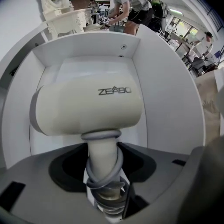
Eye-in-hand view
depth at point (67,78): 4.6 inches.
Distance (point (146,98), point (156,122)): 2.1 inches.
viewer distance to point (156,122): 4.3 inches.
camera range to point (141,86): 5.8 inches.
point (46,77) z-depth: 4.7 inches.
